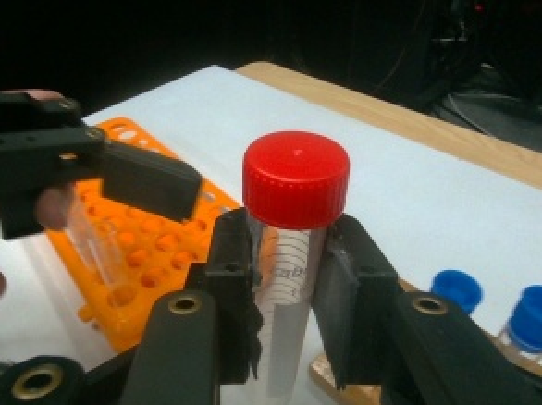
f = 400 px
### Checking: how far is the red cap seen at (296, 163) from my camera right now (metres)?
0.067 metres.

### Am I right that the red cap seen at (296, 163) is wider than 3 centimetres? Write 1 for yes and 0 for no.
0

